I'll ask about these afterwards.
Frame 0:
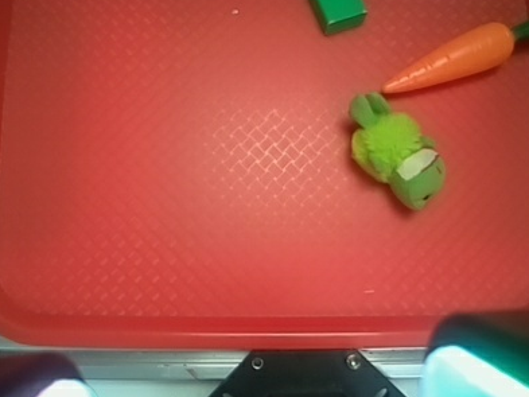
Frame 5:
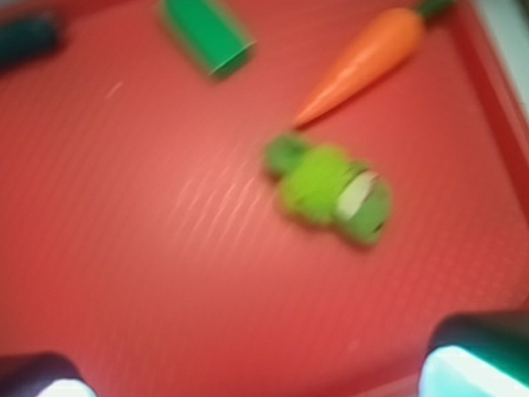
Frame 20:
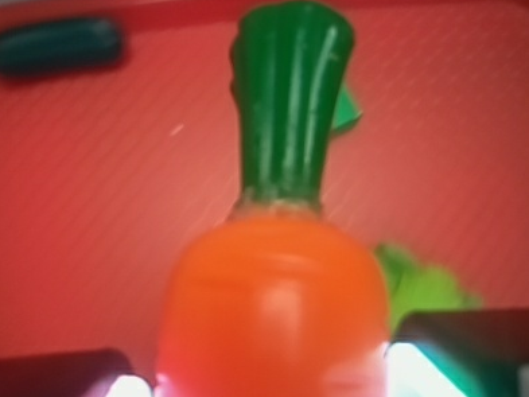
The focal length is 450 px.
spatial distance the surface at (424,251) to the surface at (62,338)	18.3 centimetres
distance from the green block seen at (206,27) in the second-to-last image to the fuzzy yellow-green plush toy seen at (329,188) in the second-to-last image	12.8 centimetres
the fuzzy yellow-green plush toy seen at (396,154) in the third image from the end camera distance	27.7 centimetres
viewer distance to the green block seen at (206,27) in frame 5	28.0 centimetres
